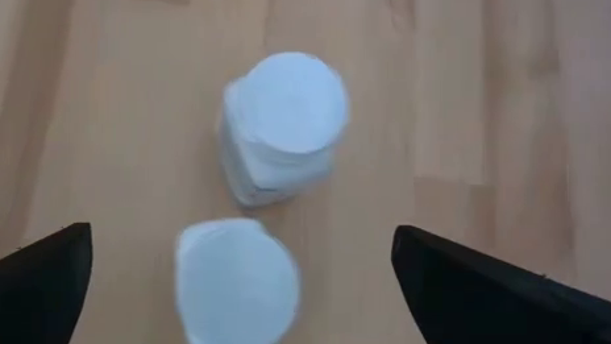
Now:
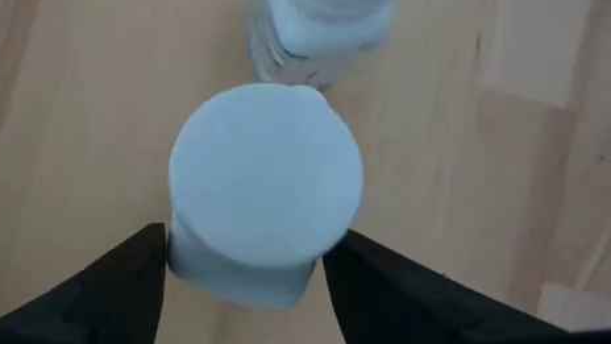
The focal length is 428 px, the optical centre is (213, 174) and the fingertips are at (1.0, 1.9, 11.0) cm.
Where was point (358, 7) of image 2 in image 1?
[306, 158]
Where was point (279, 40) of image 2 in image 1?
[251, 178]
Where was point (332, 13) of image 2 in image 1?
[287, 162]
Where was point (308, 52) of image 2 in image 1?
[274, 186]
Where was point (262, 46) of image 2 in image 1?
[237, 175]
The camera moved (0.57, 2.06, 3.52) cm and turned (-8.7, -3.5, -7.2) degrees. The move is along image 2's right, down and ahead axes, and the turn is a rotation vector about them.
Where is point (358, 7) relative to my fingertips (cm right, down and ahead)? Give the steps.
In image 1: (306, 158)
Lens distortion: small
Without the rotation = (306, 158) rotated by (8.7, 3.5, 7.2) degrees = (341, 105)
Shift in y = 105 - 7 = 98 px
Pixels from centre = 105 - 174 = -69 px
Depth = (focal length * move down - pixels from centre * move ahead) / shift = (428 * 2.06 - (-69) * 3.52) / 98 = (881.68 - (-242.88)) / 98 = 1124.56 / 98 = 11.5 cm
Right of the camera = (x - centre x) * depth / focal length = (358 - 213) * 11.5 / 428 = 3.9 cm
Down from the camera = (y - centre y) * depth / focal length = (7 - 174) * 11.5 / 428 = -4.5 cm
Offset = (right, down, depth) - fingertips = (3.9, -4.5, 11.5) - (1.0, 1.9, 11.0) = (2.9, -6.4, 0.5) cm
If I closed now, would that point be between the fingertips? no
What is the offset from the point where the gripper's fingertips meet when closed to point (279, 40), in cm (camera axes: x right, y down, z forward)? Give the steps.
In image 1: (251, 178)
Lens distortion: small
Without the rotation = (251, 178) rotated by (8.7, 3.5, 7.2) degrees = (281, 119)
Shift in y = 119 - 40 = 79 px
Pixels from centre = 119 - 174 = -55 px
Depth = (focal length * move down - pixels from centre * move ahead) / shift = (428 * 2.06 - (-55) * 3.52) / 79 = (881.68 - (-193.6)) / 79 = 1075.28 / 79 = 13.6 cm
Right of the camera = (x - centre x) * depth / focal length = (279 - 213) * 13.6 / 428 = 2.1 cm
Down from the camera = (y - centre y) * depth / focal length = (40 - 174) * 13.6 / 428 = -4.3 cm
Offset = (right, down, depth) - fingertips = (2.1, -4.3, 13.6) - (1.0, 1.9, 11.0) = (1.1, -6.2, 2.6) cm
If I closed now, would that point be between the fingertips? no
